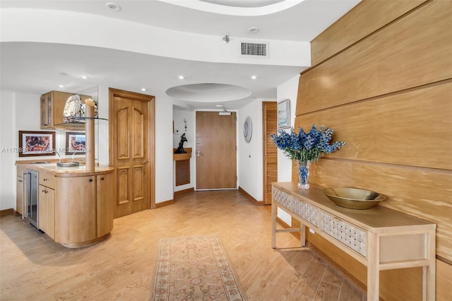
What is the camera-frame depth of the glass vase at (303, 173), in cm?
228.5
